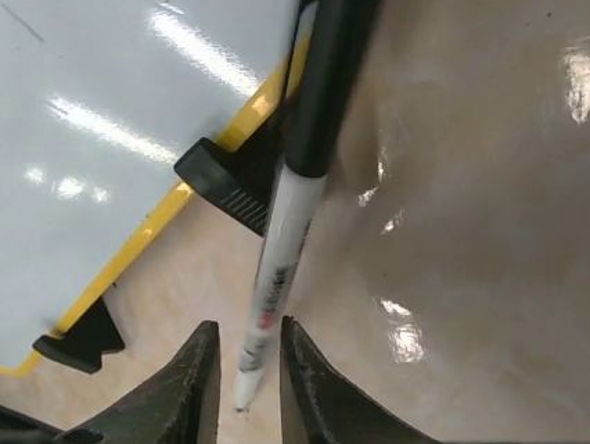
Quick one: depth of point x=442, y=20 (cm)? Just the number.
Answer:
12.3
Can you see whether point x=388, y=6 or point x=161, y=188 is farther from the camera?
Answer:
point x=161, y=188
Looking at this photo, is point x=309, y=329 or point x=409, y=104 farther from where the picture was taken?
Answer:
point x=309, y=329
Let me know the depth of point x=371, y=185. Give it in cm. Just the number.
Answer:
14.4
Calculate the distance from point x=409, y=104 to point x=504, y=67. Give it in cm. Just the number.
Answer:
2.3
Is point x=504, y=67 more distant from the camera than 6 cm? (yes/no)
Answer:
Yes
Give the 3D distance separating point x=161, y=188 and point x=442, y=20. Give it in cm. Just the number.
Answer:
8.4
